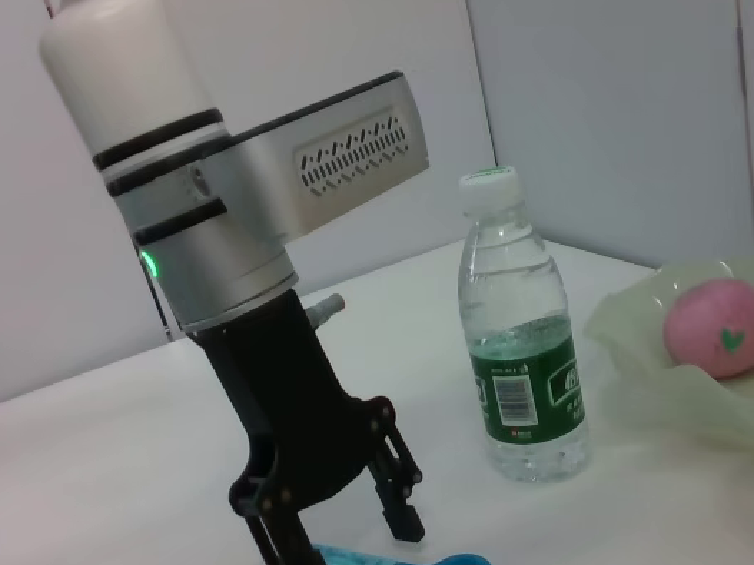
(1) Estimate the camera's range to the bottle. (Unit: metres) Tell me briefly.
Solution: The depth of the bottle is 0.467 m.
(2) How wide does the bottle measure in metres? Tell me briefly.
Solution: The real-world width of the bottle is close to 0.059 m.
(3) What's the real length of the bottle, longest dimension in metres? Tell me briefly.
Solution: The span of the bottle along its longest direction is 0.178 m.
